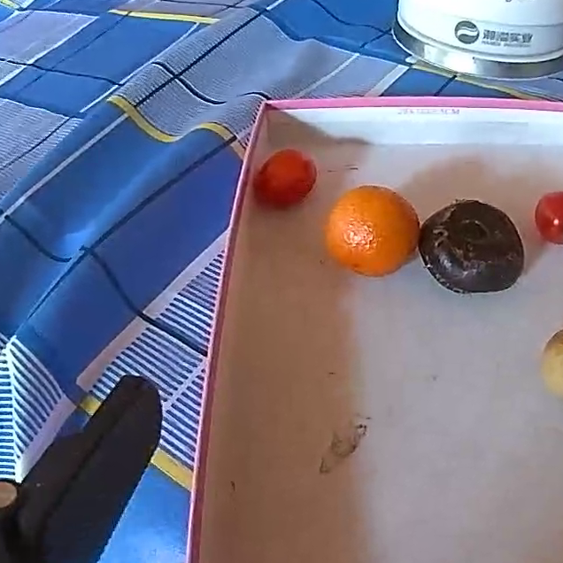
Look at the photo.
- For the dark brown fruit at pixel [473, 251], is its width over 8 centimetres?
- no
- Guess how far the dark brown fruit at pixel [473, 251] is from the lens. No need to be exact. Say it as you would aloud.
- twenty-two centimetres
